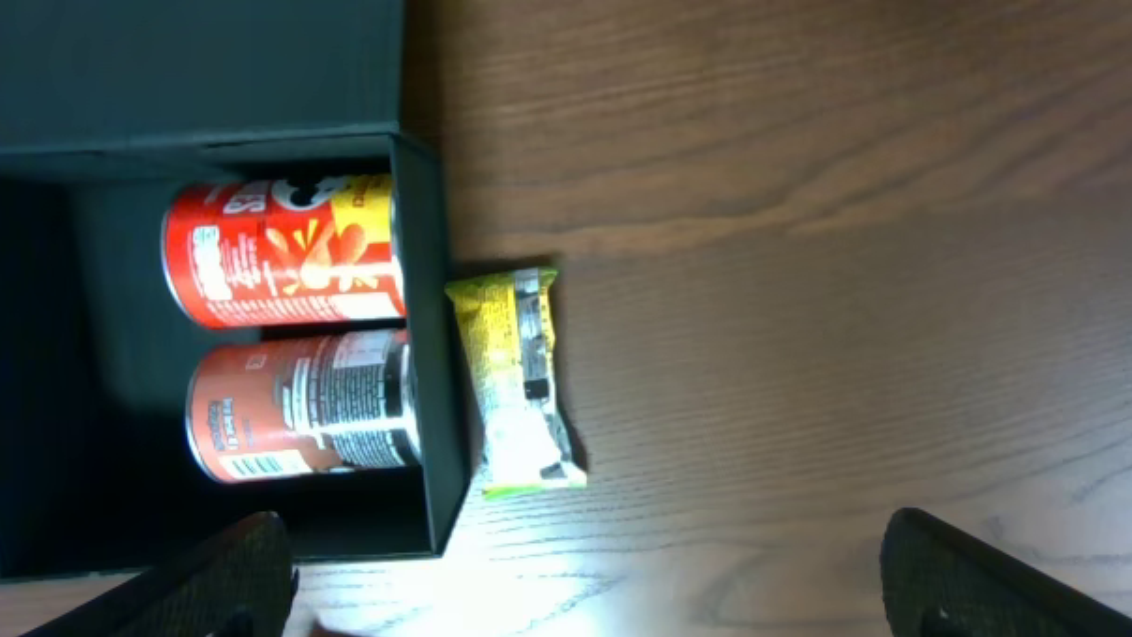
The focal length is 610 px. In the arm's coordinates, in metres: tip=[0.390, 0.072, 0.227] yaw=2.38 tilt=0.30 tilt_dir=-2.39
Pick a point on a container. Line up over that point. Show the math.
Container: pixel (276, 244)
Where the gripper would land: (571, 342)
Gap right in the picture ≈ -0.125 m
Gap up in the picture ≈ 0.051 m
Picture right, in the arm's axes = (cos(yaw), sin(yaw)) = (cos(2.38), sin(2.38)) = (-0.724, 0.690)
Picture up, in the arm's axes = (-sin(yaw), cos(yaw)) = (-0.690, -0.724)
Move = gap right × picture right + gap up × picture up = -0.125 × (-0.724, 0.690) + 0.051 × (-0.690, -0.724) = (0.055, -0.123) m
Target = tip + move = (0.390, 0.072) + (0.055, -0.123) = (0.445, -0.051) m
Length of the move = √(0.055² + (-0.123)²) = 0.135 m
Already lined up (within 0.02 m)? 0.135 ≥ 0.02, so no
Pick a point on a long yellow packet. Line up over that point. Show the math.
Long yellow packet: pixel (501, 300)
Where the gripper would land: (571, 342)
Gap right in the picture ≈ -0.036 m
Gap up in the picture ≈ 0.023 m
Picture right, in the arm's axes = (cos(yaw), sin(yaw)) = (cos(2.38), sin(2.38)) = (-0.724, 0.690)
Picture up, in the arm's axes = (-sin(yaw), cos(yaw)) = (-0.690, -0.724)
Move = gap right × picture right + gap up × picture up = -0.036 × (-0.724, 0.690) + 0.023 × (-0.690, -0.724) = (0.010, -0.041) m
Target = tip + move = (0.390, 0.072) + (0.010, -0.041) = (0.400, 0.031) m
Length of the move = √(0.010² + (-0.041)²) = 0.042 m
Already lined up (within 0.02 m)? 0.042 ≥ 0.02, so no
